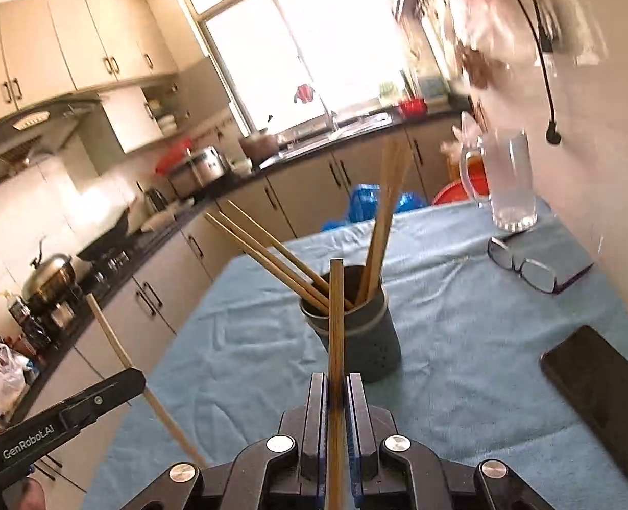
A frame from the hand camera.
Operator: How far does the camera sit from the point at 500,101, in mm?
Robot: about 801 mm
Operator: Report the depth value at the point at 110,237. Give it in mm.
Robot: about 1233 mm
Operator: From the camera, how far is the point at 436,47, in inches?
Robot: about 50.7 in
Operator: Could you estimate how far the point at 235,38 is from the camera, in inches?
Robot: about 69.8 in
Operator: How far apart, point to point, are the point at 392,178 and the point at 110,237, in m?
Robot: about 1.406 m
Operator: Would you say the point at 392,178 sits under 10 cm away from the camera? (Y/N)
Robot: N
